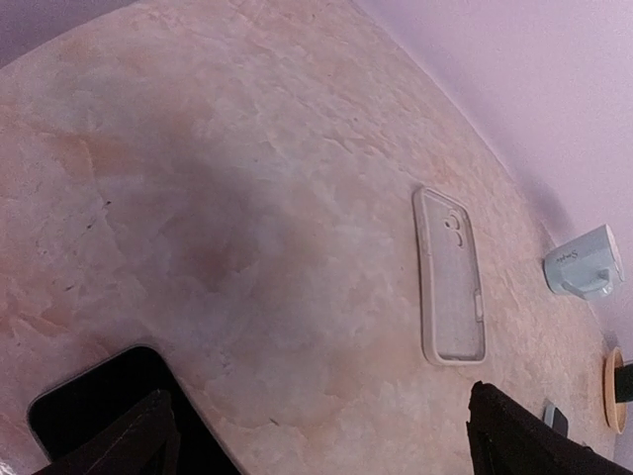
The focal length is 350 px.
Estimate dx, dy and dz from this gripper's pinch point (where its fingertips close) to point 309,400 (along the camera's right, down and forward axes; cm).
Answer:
(-0.6, 3.8, 8.4)

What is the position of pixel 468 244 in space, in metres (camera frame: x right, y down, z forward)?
(0.145, 0.007, 0.317)

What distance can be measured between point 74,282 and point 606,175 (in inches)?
25.37

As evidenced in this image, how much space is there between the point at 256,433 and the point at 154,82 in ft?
0.705

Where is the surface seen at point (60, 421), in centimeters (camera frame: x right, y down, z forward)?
(-10.4, 7.4, 10.1)

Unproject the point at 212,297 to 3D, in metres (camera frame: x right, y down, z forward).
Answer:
(-0.054, 0.030, 0.171)

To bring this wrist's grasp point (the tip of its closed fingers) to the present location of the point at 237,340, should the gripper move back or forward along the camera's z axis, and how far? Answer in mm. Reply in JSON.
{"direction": "forward", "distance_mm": 75}

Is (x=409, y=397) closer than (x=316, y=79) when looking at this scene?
Yes

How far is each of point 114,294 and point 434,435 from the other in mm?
229

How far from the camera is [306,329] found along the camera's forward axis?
0.194m

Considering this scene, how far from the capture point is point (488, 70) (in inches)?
16.13

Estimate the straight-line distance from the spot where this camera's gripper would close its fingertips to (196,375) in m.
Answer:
0.084

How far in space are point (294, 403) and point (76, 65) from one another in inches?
9.45

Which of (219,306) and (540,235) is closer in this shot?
(219,306)

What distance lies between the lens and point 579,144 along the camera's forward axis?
40.9 cm

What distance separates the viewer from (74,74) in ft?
0.530

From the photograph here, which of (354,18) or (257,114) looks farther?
(354,18)

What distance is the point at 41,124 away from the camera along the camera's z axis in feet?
0.467

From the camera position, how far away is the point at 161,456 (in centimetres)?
8.1

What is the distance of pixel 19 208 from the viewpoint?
12.6 cm

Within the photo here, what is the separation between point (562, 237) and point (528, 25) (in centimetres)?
37.1

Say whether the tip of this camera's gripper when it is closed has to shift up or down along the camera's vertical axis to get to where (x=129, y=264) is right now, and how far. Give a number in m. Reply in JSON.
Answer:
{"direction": "up", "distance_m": 0.038}

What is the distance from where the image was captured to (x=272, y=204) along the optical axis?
0.695 feet

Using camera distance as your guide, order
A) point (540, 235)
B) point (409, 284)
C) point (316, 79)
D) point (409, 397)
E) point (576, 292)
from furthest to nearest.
point (540, 235) > point (576, 292) > point (316, 79) > point (409, 284) > point (409, 397)

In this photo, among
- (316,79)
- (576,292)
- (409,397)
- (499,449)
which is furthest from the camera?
(576,292)

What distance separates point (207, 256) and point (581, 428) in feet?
1.943

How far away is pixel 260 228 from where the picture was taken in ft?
0.661
